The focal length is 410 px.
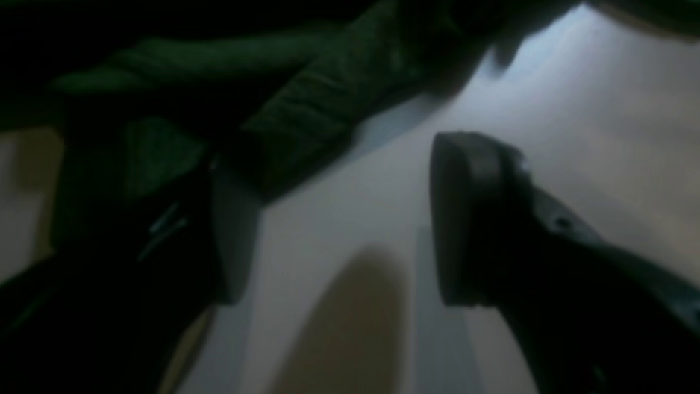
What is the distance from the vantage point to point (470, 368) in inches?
4.83

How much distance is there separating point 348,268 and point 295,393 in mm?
38

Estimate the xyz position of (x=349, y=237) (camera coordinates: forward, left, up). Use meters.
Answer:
(0.130, 0.000, -0.013)

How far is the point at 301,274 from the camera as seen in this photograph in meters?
0.125

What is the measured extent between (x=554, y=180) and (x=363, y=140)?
0.070m

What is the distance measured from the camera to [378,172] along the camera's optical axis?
13.7 cm

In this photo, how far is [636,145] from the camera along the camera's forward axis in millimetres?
151

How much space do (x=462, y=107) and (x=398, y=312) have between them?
7.6 cm

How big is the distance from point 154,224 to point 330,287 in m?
0.063

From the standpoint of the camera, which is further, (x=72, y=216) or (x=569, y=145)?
(x=569, y=145)

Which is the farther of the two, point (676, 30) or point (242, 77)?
point (676, 30)

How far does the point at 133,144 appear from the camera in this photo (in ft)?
0.367

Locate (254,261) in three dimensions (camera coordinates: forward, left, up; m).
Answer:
(0.125, 0.029, -0.019)

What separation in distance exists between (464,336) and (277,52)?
0.104 meters

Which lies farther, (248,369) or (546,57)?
(546,57)

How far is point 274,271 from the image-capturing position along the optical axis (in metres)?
0.125

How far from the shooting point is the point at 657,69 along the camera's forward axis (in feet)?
0.535

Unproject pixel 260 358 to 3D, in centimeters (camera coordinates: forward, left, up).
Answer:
(11.8, 2.5, -4.6)

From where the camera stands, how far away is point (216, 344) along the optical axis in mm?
118

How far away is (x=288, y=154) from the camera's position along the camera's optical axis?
0.124 metres

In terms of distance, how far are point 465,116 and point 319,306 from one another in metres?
0.084
